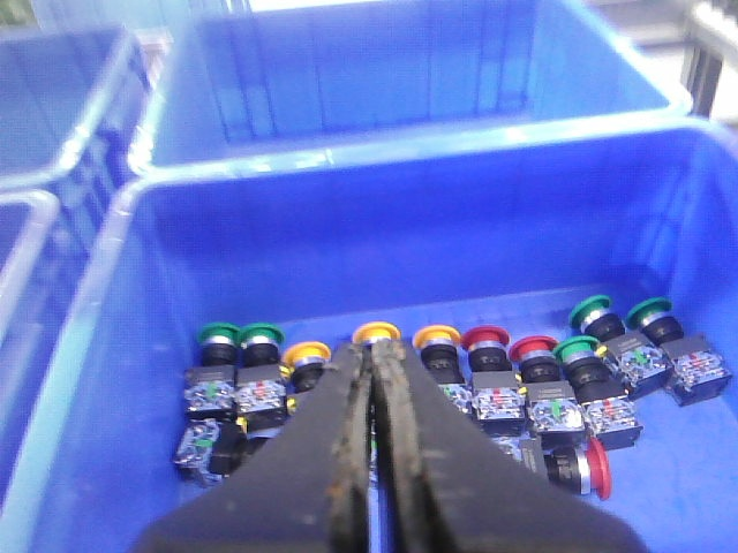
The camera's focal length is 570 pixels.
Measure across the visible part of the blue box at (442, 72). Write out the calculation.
True size ≈ 41.6 cm
Endpoints: (154, 97), (638, 56)
Size in pixels = √((638 - 154)² + (97 - 56)²) = 486 px
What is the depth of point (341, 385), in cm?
9.7
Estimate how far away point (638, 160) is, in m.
0.421
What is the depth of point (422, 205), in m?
0.422
